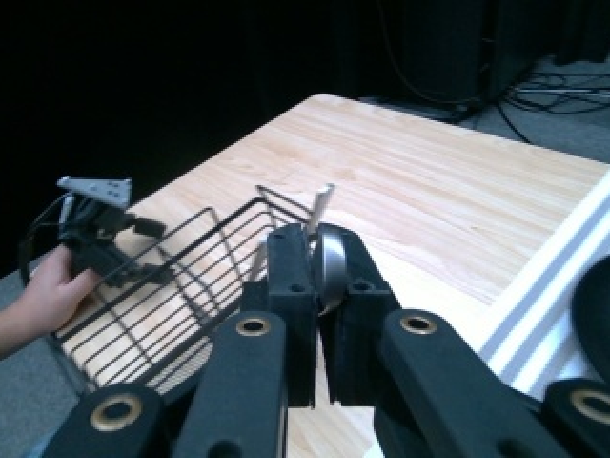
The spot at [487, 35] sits 5 feet from the camera.
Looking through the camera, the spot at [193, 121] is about 5 feet away.
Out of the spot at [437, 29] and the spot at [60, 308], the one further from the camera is the spot at [437, 29].
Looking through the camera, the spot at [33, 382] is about 4 feet away.
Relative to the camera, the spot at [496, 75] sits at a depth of 5 feet.
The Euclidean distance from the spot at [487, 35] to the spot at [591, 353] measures 5 feet.
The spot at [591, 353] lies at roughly 1 foot from the camera.
